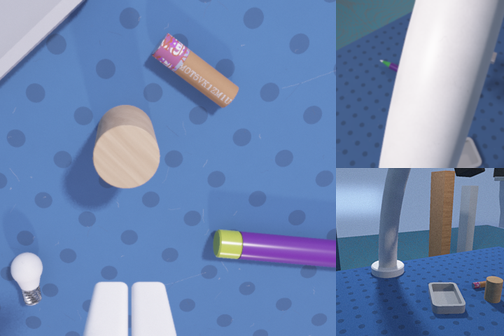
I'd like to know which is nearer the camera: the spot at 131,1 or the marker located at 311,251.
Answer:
the spot at 131,1
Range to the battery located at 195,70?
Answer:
about 9.2 inches
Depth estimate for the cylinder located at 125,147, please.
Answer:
about 8.3 inches
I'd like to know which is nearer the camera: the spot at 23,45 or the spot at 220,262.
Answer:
the spot at 23,45
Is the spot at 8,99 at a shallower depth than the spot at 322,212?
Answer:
yes
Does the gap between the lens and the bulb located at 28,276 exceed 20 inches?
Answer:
no
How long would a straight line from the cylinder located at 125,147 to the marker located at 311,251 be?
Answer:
about 5.6 inches
